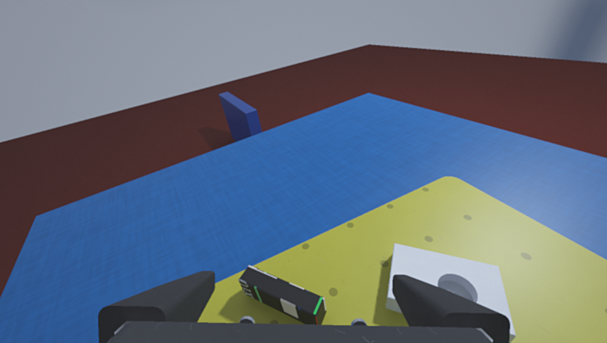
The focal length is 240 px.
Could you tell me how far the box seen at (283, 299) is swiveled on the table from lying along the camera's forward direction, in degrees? 58°
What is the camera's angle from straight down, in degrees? 55°
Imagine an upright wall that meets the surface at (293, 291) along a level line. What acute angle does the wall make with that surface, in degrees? 90°
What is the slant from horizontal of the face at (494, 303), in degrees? 0°
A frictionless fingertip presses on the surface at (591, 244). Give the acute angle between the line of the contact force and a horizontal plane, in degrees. 90°
